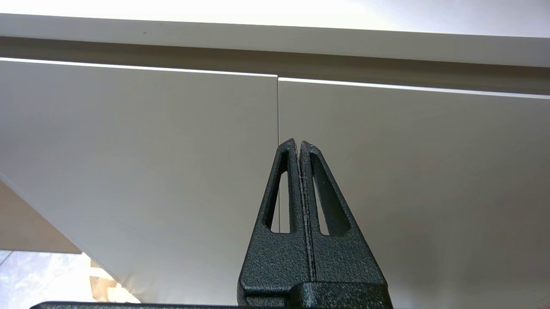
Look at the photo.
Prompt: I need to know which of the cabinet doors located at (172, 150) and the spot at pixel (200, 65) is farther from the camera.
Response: the cabinet doors located at (172, 150)

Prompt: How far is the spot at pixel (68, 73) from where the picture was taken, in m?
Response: 0.300 m

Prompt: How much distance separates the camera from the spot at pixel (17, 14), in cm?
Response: 26.1 cm

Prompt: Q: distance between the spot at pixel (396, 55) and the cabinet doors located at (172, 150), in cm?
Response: 28.1 cm

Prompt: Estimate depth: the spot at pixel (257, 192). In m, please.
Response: 0.404 m

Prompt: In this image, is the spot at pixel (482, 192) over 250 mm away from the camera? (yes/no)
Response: yes

